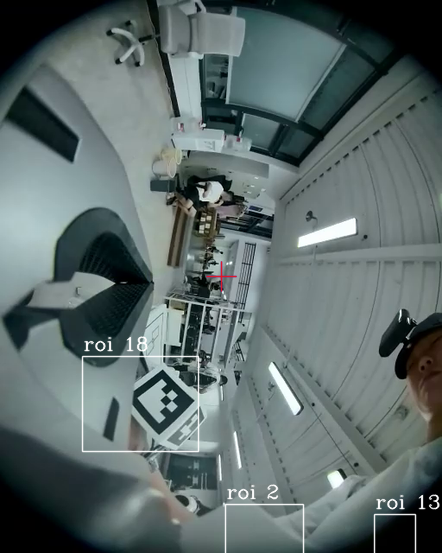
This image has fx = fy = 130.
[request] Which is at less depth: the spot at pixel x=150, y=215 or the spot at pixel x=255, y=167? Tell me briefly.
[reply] I'd say the spot at pixel x=150, y=215.
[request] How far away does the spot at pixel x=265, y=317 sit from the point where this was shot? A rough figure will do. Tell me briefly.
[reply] Roughly 12 feet from the viewpoint.
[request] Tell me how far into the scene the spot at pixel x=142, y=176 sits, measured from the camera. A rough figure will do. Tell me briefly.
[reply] About 4 feet from the camera.
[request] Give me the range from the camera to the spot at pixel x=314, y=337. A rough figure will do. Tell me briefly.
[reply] Roughly 6 feet.
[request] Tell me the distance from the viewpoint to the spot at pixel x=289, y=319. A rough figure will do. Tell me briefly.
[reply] It's roughly 9 feet from the lens.
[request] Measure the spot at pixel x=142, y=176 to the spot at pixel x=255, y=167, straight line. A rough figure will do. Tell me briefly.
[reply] About 7 feet apart.
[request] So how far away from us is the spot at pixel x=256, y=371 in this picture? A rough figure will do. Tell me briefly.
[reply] It's about 11 feet away.
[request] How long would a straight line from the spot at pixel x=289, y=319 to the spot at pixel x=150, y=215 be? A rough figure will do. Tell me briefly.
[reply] My estimate is 11 feet.
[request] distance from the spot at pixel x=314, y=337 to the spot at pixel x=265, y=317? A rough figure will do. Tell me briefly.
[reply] Roughly 6 feet in a straight line.
